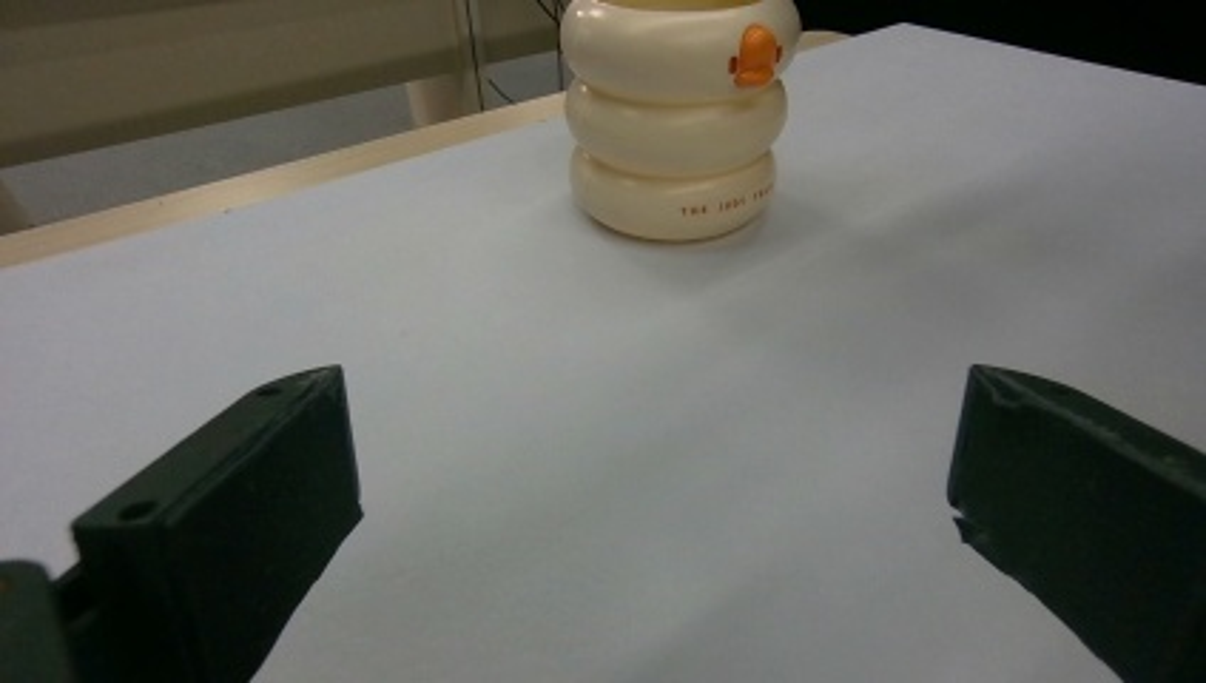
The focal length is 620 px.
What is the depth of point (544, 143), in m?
0.404
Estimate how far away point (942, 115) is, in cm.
42.8
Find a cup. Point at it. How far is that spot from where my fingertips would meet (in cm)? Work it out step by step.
Where the fingertips would meet: pixel (655, 382), depth ≈ 11.4 cm
Cup: pixel (678, 120), depth ≈ 26.2 cm
Forward = object depth - fingertip depth = 26.2 - 11.4 = 14.8 cm
Right of the fingertips ≈ 2.2 cm
Down from the fingertips ≈ -10.1 cm
Total distance = √(forward² + right² + down²) = √(14.8² + 2.2² + (-10.1)²) = 18.1 cm
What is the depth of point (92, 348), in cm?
24.8
